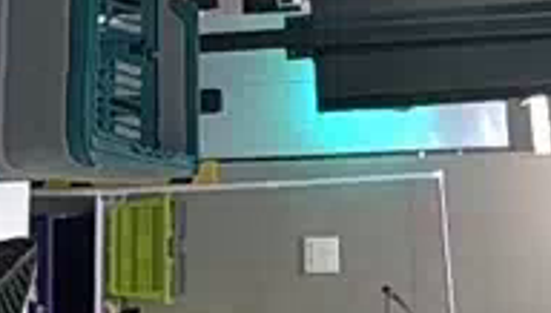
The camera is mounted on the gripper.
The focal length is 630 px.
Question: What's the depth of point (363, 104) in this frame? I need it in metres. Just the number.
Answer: 1.69

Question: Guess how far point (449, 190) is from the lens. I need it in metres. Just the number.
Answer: 2.28

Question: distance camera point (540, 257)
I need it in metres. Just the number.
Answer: 2.25

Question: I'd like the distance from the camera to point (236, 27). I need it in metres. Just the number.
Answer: 2.40

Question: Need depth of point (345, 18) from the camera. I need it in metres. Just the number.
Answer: 1.58

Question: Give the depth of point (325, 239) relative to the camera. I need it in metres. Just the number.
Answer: 2.32

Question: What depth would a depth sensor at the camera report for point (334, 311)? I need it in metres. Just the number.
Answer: 2.30

